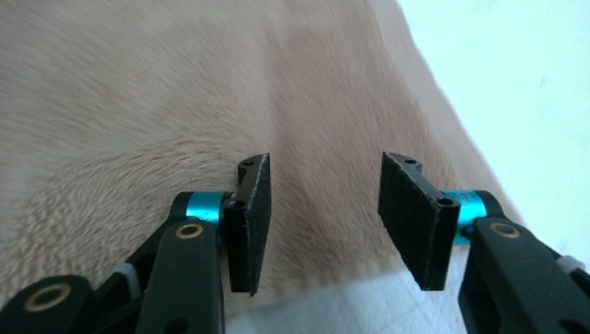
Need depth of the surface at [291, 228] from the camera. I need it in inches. 5.0 in
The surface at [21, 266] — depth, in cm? 9.8 cm
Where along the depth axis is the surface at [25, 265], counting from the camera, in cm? 9.8 cm
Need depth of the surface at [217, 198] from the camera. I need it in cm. 8.2 cm
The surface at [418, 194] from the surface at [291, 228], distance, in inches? 2.4 in
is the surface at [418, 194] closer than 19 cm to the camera Yes
